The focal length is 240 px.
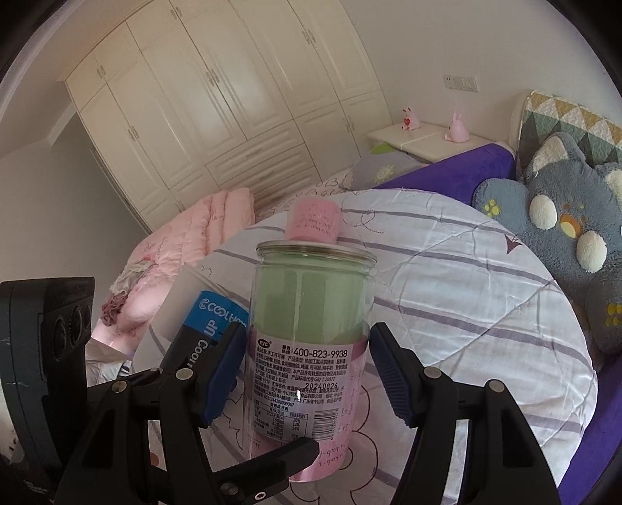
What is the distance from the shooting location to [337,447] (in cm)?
9.9

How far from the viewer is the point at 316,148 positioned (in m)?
1.749

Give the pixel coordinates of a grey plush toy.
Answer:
(564, 222)

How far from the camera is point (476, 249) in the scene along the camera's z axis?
0.633 feet

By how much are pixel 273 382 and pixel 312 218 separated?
0.190m

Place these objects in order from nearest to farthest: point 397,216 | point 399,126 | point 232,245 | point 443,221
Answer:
point 443,221 → point 397,216 → point 232,245 → point 399,126

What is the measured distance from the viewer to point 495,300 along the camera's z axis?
0.494 feet

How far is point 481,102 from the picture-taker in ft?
2.233

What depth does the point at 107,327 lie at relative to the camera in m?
0.746

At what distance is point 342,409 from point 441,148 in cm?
117.2

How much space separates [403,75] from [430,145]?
0.683 m

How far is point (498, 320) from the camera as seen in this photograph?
0.139 m

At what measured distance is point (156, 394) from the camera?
0.214ft

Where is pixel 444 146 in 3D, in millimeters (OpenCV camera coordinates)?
(652, -572, 898)

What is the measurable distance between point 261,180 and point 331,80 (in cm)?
99.2

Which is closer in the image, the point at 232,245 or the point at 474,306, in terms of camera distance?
the point at 474,306

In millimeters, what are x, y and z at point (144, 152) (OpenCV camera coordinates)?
(-1322, -931, 1467)

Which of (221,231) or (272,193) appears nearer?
(221,231)
